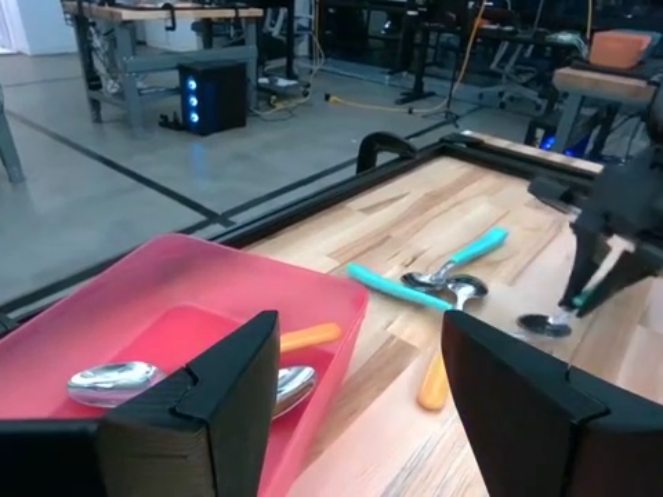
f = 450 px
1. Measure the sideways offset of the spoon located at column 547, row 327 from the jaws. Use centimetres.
18.6 cm to the right.
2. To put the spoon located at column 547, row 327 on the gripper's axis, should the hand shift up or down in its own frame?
Down.
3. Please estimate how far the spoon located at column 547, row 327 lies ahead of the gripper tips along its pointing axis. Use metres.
0.243 m.
